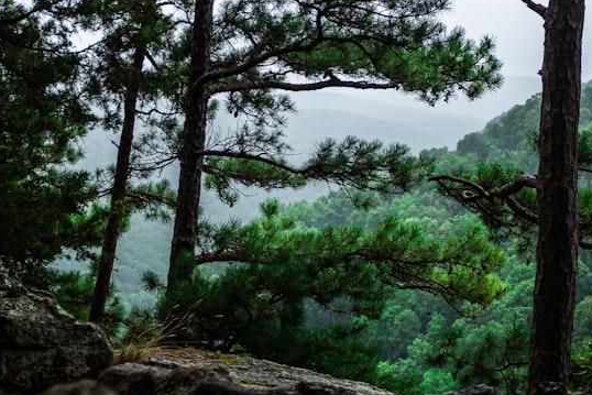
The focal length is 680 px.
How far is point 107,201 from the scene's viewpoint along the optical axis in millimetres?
12228

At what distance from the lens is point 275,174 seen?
10.4m

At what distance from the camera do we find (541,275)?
518cm

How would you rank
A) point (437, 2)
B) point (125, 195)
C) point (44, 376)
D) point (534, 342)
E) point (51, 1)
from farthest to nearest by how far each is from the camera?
point (125, 195), point (437, 2), point (51, 1), point (534, 342), point (44, 376)

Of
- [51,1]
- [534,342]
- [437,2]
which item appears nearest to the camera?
[534,342]

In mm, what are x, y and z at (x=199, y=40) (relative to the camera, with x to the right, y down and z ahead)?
(-1251, -2040, 8961)

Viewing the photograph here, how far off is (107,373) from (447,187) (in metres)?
4.91

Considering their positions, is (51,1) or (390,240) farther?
(390,240)

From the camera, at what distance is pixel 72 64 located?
637cm

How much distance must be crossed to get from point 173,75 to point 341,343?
3811 mm

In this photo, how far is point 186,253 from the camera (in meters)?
6.53

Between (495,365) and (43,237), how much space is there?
5.46 m

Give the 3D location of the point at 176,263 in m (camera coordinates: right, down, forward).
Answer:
(-1.27, 0.70, 7.25)

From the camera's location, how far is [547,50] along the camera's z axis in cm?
542

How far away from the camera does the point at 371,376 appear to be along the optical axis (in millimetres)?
7355

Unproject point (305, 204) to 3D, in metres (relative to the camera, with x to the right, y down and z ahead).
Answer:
(0.50, 0.36, 36.73)

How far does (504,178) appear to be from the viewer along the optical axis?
7479mm

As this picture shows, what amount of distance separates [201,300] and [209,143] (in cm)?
407

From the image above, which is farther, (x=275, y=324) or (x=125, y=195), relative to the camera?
(x=125, y=195)

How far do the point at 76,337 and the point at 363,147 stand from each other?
544cm

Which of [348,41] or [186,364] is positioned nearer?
[186,364]

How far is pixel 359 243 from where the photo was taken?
8933 millimetres

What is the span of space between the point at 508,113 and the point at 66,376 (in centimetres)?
3996
